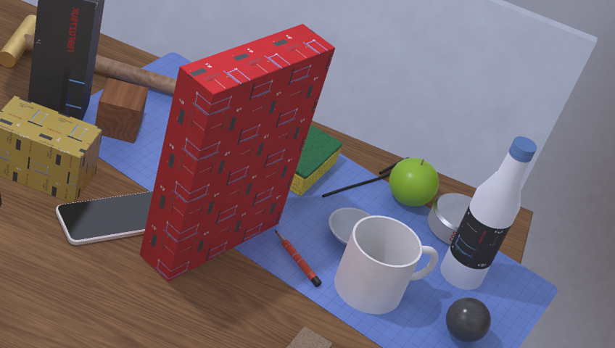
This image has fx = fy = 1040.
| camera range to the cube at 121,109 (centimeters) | 141 |
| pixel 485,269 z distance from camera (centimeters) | 137 |
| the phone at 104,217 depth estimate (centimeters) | 131 |
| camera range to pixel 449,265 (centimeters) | 138 |
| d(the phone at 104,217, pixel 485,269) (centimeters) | 50 |
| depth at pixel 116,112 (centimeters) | 141 |
